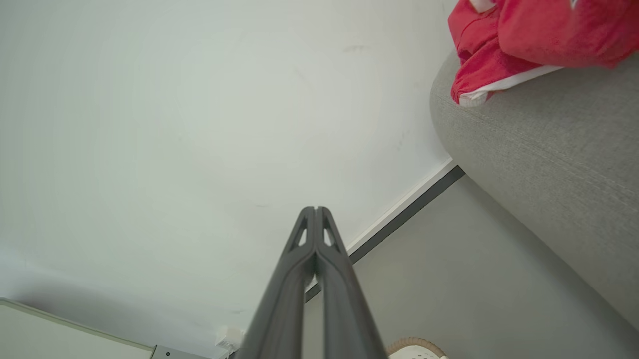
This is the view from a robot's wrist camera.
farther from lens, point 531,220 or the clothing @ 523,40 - Point 531,220
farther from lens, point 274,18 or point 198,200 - Point 198,200
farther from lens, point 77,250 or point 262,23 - Point 77,250
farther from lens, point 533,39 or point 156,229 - Point 156,229
